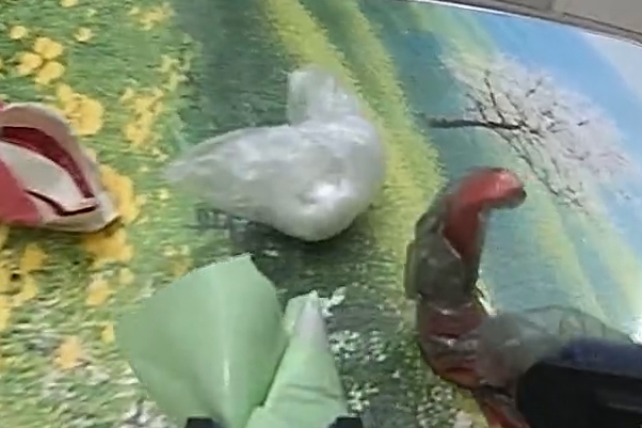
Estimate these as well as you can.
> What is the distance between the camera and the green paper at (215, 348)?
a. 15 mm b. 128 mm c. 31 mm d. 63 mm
b
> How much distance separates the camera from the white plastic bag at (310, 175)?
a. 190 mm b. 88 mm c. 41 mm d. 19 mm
a
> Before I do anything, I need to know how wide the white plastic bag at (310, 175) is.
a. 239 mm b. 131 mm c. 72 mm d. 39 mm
d
